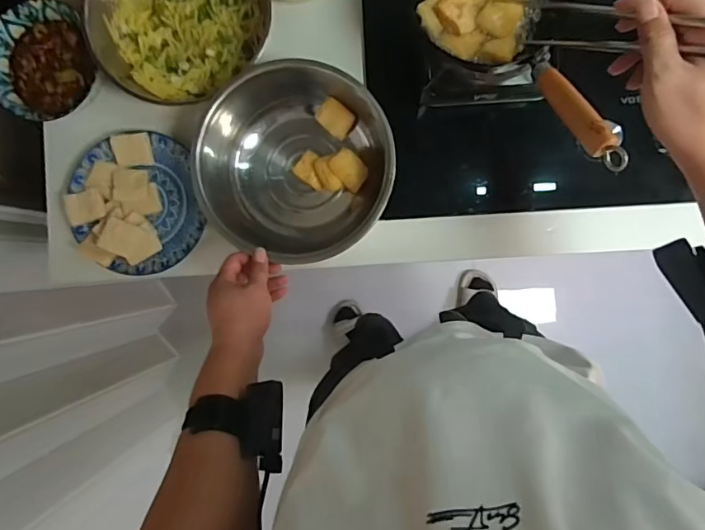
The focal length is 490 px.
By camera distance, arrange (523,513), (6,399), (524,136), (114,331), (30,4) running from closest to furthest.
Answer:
(523,513)
(30,4)
(524,136)
(6,399)
(114,331)

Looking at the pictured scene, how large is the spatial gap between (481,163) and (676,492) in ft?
2.211

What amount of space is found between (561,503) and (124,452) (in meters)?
1.372

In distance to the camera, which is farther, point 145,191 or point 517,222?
point 517,222

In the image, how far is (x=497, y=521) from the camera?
0.854 ft

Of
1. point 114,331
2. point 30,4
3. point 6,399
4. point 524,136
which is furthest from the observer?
point 114,331

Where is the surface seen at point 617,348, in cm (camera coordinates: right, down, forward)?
(87.9, 27.7, 157.8)

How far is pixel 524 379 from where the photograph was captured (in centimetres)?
39.8

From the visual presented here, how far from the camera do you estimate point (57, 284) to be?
77.2 centimetres

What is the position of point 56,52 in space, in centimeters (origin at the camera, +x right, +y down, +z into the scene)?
(-41.9, -30.2, 70.3)

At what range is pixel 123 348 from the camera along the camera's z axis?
4.440ft

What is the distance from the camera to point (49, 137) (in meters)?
0.745

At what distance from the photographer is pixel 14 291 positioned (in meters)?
1.009

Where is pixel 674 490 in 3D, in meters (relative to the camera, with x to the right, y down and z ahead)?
(0.175, 0.122, 0.258)

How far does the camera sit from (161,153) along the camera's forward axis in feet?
2.357

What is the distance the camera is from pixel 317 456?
0.388 m

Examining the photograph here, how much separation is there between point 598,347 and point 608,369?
0.263ft

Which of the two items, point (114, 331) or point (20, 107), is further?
point (114, 331)

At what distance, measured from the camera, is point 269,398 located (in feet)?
1.638

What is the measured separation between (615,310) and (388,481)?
147.2 cm

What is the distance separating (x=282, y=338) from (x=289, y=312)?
9.6cm

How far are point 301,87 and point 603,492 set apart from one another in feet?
1.814

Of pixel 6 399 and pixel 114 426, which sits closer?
pixel 6 399
